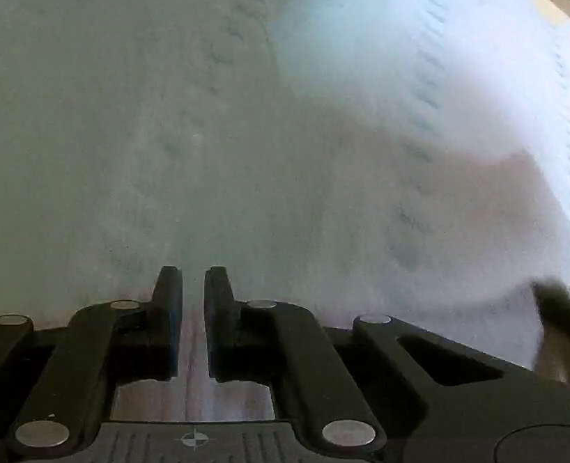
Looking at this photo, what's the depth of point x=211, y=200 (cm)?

It's roughly 24.8 centimetres from the lens.

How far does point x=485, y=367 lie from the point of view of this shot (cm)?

The depth is 8.3 centimetres.

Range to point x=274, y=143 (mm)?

Roughly 277 millimetres from the viewpoint.

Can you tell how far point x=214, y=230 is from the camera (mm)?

It's roughly 243 millimetres from the lens.

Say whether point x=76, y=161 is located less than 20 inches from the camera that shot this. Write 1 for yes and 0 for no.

1

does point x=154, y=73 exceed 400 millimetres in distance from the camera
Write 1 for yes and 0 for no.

0

